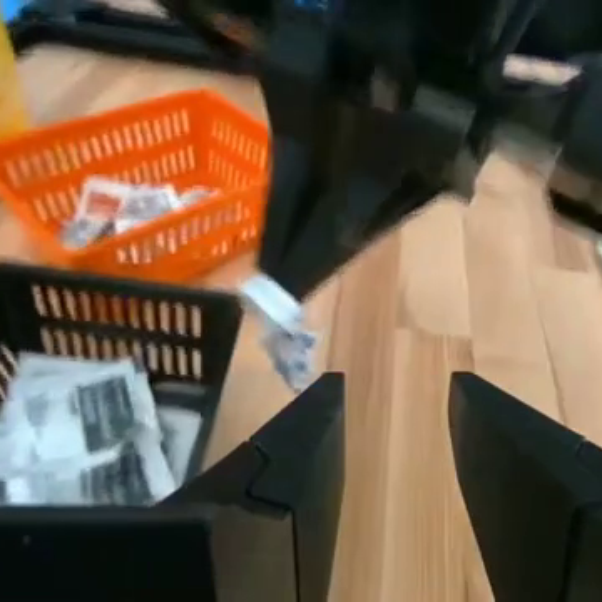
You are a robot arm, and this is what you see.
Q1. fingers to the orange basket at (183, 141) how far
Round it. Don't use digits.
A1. thirteen inches

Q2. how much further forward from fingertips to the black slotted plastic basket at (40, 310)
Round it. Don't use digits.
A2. five inches

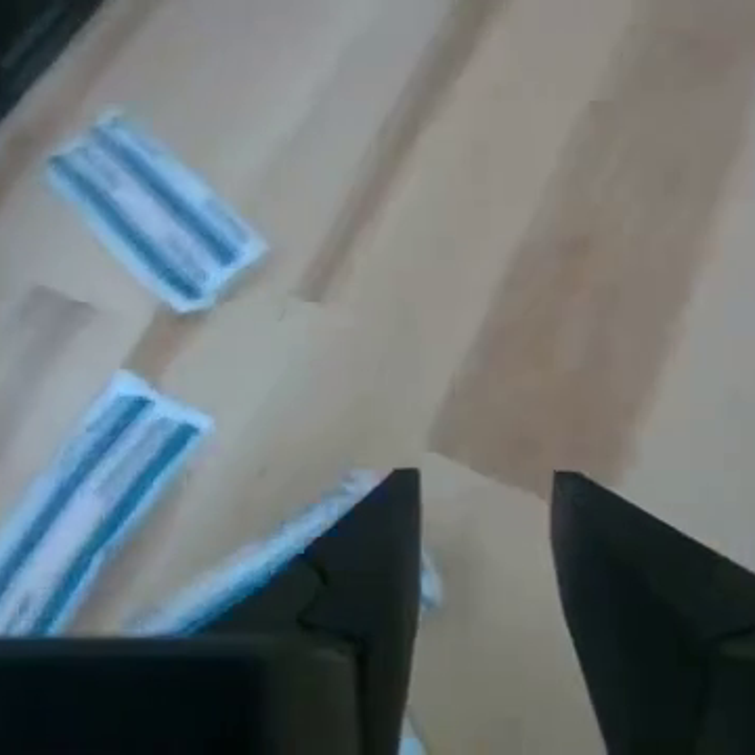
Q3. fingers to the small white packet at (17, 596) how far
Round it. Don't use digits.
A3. five inches

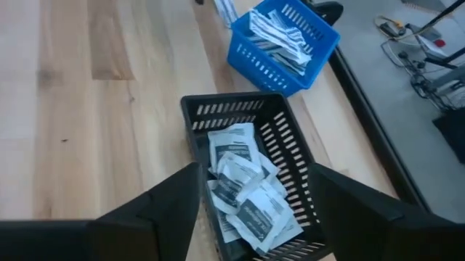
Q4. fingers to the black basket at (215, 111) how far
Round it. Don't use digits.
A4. five inches

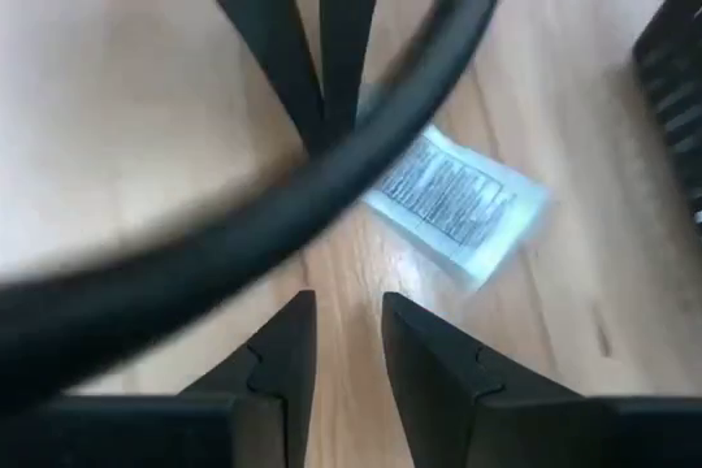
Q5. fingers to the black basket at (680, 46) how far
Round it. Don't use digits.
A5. four inches

